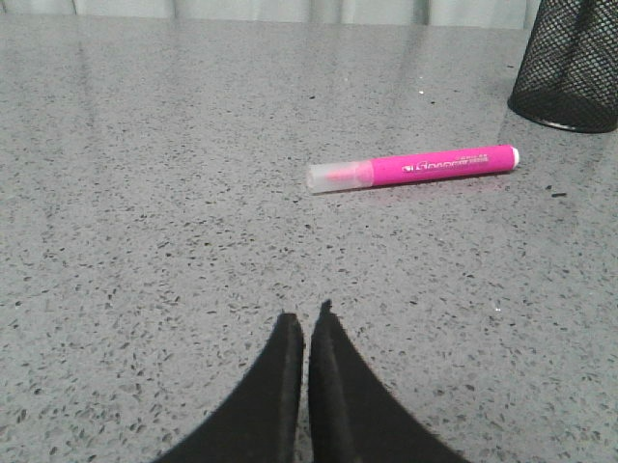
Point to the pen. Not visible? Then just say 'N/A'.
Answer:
[415, 169]
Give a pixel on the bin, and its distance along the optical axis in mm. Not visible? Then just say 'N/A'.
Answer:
[570, 68], 333 mm
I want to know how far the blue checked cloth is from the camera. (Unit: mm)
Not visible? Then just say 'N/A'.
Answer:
N/A
